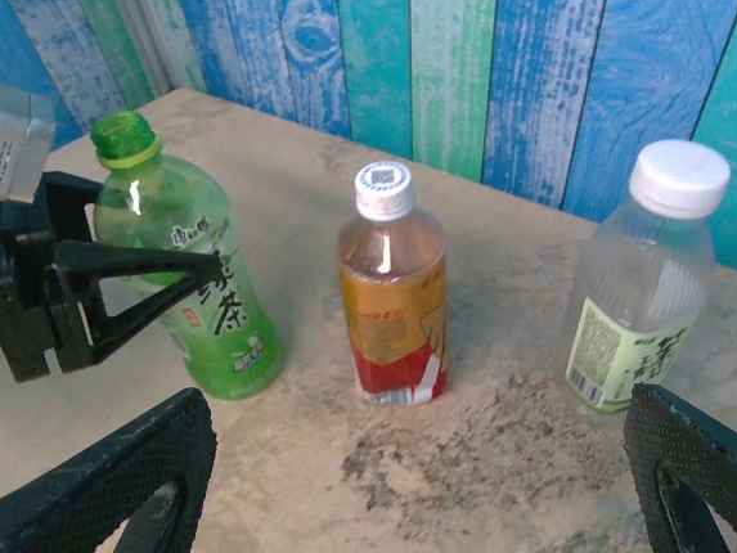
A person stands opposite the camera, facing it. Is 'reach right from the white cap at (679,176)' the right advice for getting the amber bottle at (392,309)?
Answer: yes
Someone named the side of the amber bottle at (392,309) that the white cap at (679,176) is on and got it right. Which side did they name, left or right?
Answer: right
